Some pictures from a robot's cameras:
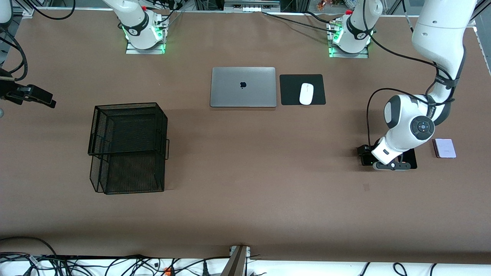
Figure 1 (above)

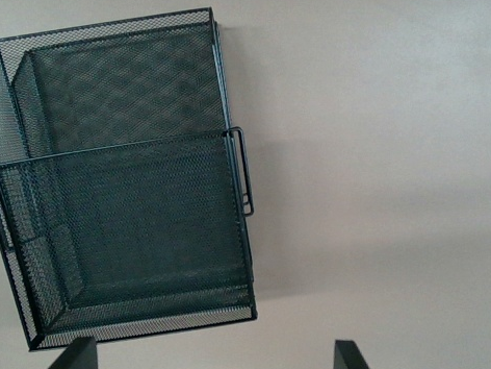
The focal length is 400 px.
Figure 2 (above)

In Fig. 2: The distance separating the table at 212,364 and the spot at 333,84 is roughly 43.0 cm.
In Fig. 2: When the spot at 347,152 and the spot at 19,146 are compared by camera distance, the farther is the spot at 347,152.
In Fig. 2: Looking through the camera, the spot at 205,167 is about 53.4 cm away.
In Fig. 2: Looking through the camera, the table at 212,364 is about 58.4 cm away.
